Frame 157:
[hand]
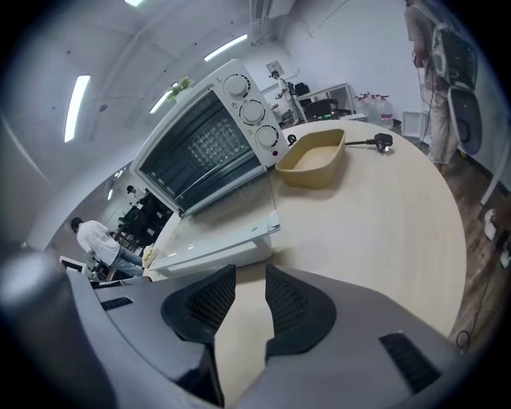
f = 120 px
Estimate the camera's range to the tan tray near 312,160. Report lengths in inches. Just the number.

9.8

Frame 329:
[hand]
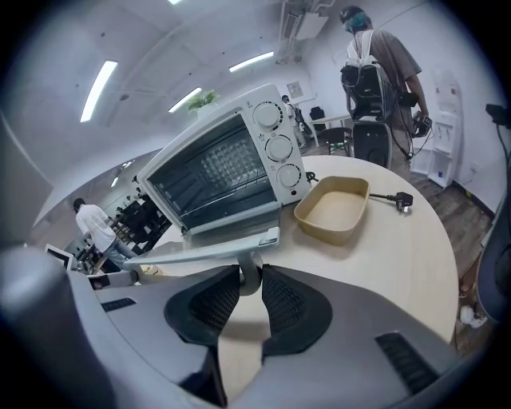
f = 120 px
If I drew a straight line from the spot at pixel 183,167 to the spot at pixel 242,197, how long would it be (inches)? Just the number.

11.0

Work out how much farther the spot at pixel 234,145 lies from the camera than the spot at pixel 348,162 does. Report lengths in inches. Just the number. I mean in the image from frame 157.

11.6

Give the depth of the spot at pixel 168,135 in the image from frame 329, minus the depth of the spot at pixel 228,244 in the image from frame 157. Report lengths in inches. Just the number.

136.6

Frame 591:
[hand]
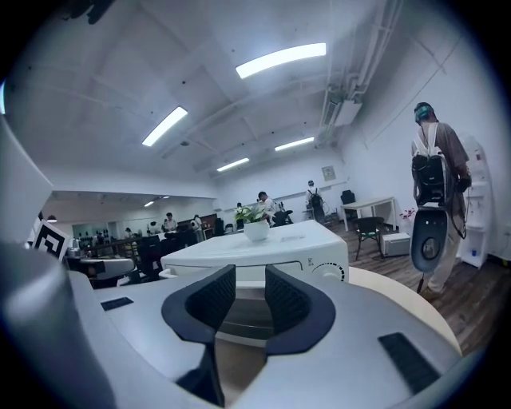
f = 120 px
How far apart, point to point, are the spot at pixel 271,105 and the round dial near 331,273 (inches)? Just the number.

129.3

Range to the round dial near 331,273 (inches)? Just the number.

5.5

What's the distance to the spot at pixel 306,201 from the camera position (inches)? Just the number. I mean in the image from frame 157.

7.6

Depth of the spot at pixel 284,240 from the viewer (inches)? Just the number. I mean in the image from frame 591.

8.9

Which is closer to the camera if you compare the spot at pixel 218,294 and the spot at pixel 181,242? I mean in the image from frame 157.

spot at pixel 218,294

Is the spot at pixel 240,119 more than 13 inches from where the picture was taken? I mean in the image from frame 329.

No

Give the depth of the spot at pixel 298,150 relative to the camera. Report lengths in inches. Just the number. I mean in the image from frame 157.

10.7

